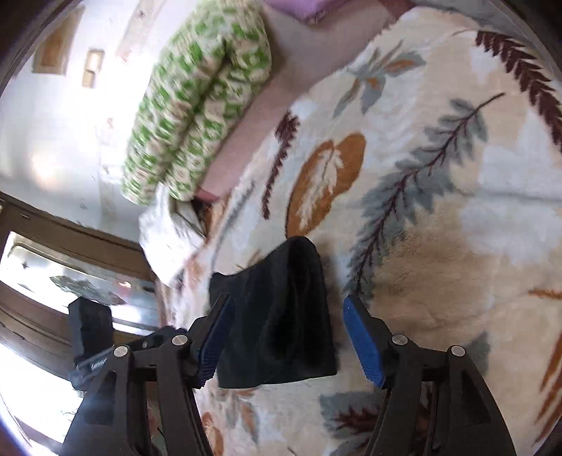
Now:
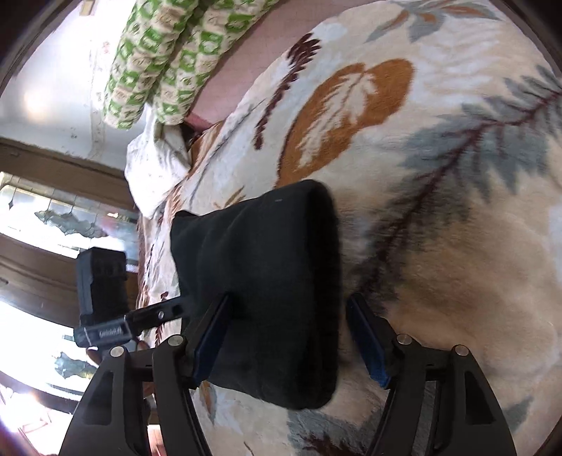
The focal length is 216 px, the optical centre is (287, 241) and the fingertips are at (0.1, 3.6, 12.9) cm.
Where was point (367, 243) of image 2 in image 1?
[350, 269]
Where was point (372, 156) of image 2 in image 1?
[345, 214]
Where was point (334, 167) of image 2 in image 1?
[322, 226]
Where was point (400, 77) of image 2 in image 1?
[357, 149]
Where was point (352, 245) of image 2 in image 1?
[342, 272]
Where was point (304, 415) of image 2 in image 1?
[332, 399]
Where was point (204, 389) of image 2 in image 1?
[246, 415]
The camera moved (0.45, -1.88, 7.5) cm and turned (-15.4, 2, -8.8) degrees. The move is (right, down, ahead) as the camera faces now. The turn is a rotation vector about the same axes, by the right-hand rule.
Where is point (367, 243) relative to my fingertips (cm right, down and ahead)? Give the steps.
Match in image 1: (350, 269)
Lens distortion: small
Without the rotation = (350, 269) rotated by (15.4, -2, 8.8) degrees = (341, 219)
Parallax in x = 341 − 367 = -26 px
Pixels from centre = 341 − 287 = 54 px
Depth = (focal length × move right − pixels from centre × move ahead) / parallax = (216 × 0.45 − 54 × 7.5) / (-26) = (97.2 − 405) / (-26) = -307.8 / (-26) = 11.8 cm
Right of the camera ≈ 4.6 cm
Down from the camera ≈ 0.1 cm
From the fingertips = (right, down, depth) − fingertips = (4.6, 0.1, 11.8) − (0.1, 3.6, 12.9) = (4.5, -3.5, -1.1) cm
Between the fingers? no
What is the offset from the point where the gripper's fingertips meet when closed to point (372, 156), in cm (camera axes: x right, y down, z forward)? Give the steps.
Match in image 1: (345, 214)
Lens distortion: too large to triangulate
Depth ≈ 12.3 cm
Right of the camera ≈ 5.5 cm
Down from the camera ≈ -5.4 cm
From the fingertips = (right, down, depth) − fingertips = (5.5, -5.4, 12.3) − (0.1, 3.6, 12.9) = (5.4, -9.0, -0.6) cm
Between the fingers? no
